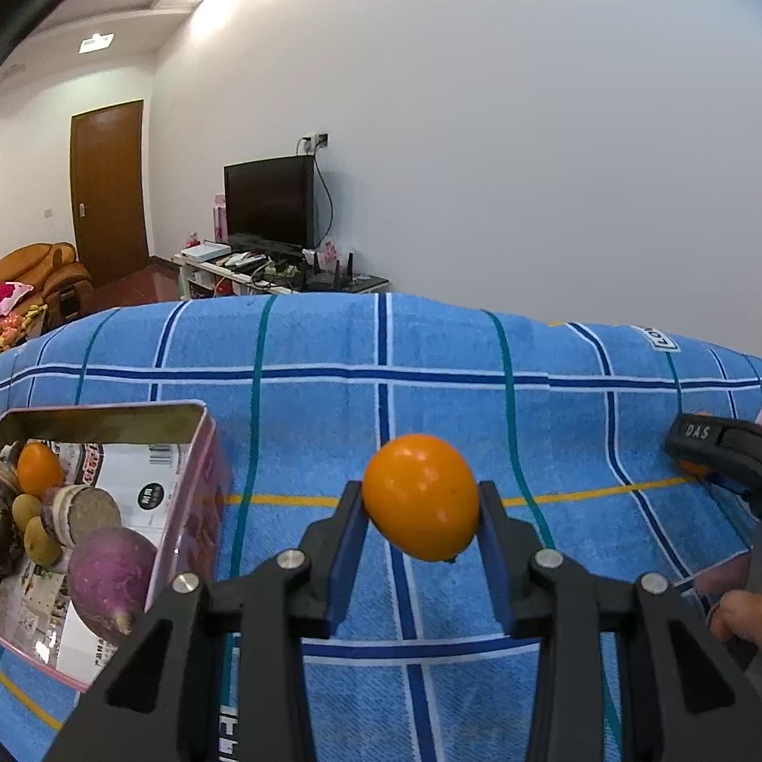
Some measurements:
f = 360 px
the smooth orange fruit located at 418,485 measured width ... 1.3 inches
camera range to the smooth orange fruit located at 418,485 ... 3.9 inches
